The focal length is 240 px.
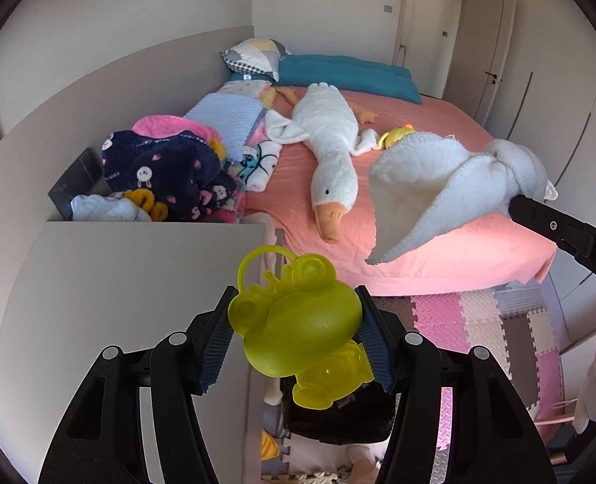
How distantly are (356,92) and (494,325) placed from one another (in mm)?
1720

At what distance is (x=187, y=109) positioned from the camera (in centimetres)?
90.6

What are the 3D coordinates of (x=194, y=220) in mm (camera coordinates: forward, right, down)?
(485, -222, -46)

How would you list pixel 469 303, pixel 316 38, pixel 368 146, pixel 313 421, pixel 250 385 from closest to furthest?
pixel 250 385
pixel 313 421
pixel 368 146
pixel 469 303
pixel 316 38

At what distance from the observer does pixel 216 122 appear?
2.326ft

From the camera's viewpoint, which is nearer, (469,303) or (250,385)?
(250,385)

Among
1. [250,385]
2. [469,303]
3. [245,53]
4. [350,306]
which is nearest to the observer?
[350,306]

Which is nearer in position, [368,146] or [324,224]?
[324,224]

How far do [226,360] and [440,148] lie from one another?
0.746ft

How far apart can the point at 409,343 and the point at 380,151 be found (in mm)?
1010

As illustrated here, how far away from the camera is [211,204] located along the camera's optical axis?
50.0cm

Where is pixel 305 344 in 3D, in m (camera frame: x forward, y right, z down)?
(0.085, 0.003, 0.039)

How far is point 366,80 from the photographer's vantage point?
1.386m

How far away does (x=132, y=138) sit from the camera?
42.4cm

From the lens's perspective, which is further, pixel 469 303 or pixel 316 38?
pixel 316 38

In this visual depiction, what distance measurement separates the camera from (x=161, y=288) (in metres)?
0.235

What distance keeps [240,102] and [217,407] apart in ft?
3.207

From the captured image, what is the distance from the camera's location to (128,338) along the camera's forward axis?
0.639ft

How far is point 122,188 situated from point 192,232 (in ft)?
1.112

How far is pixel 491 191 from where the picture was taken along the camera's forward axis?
0.307 feet

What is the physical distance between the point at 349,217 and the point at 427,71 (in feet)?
13.475

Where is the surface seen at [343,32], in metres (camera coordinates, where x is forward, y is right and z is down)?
(1.810, 0.487, -2.233)

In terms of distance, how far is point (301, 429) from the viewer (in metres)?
0.551
